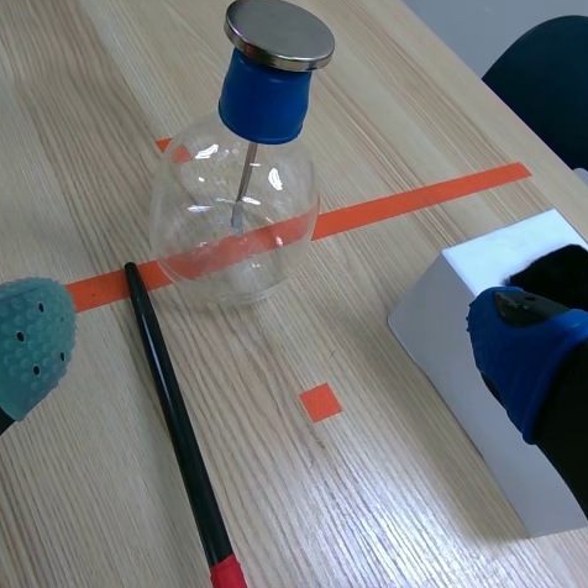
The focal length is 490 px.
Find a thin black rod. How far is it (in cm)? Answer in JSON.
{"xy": [206, 514], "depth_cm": 22.0}
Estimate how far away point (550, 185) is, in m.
0.468
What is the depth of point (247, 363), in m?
0.279
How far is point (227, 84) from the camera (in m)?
0.209
